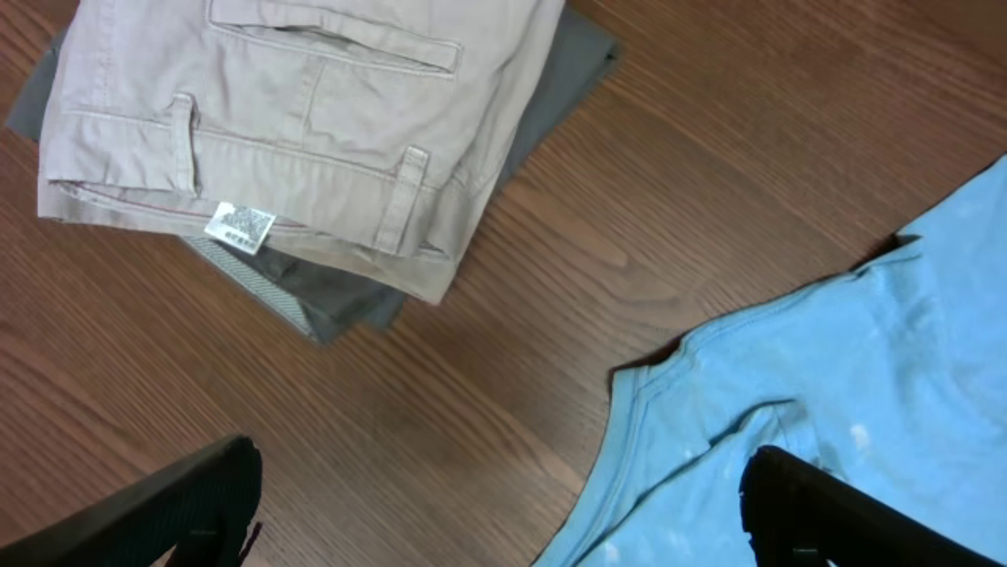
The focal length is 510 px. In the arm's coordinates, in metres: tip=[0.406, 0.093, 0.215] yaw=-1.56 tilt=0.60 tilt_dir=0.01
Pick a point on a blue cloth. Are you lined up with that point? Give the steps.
Blue cloth: at (847, 372)
Where the gripper would land if it went straight down: (504, 392)
Error right in the image ~ 0.208 m
Error up in the image ~ 0.014 m
Image right, in the arm's axes = (cos(yaw), sin(yaw)) = (cos(-1.56), sin(-1.56)) = (0.011, -1.000)
Image up, in the arm's axes = (-sin(yaw), cos(yaw)) = (1.000, 0.011)
Move = error right * image right + error up * image up = 0.208 * (0.011, -1.000) + 0.014 * (1.000, 0.011) = (0.016, -0.208) m
Target = tip + move = (0.406, 0.093) + (0.016, -0.208) = (0.422, -0.115) m
Distance to move = sqrt(0.016**2 + (-0.208)**2) = 0.209 m
Lined up (within 0.02 m)? 0.209 >= 0.02, so no
